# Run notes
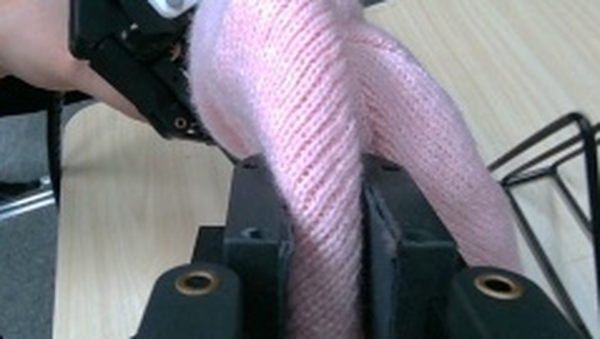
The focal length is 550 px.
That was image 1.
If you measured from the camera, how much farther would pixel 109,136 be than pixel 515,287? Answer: 374 millimetres
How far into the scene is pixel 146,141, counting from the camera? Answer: 433 millimetres
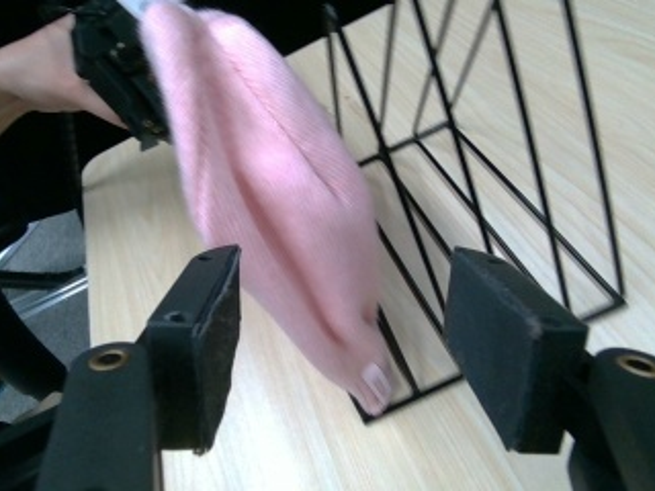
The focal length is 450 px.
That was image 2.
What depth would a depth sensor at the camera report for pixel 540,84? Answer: 368 millimetres
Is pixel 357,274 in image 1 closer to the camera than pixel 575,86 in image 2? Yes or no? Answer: yes
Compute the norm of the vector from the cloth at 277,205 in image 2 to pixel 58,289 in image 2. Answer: 1376 millimetres
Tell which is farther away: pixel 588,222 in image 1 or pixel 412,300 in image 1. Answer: pixel 588,222 in image 1
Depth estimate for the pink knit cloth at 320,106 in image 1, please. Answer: 90 millimetres
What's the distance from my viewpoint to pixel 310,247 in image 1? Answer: 87 millimetres
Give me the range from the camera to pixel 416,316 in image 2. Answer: 284 millimetres
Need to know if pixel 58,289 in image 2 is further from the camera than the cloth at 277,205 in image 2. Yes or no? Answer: yes
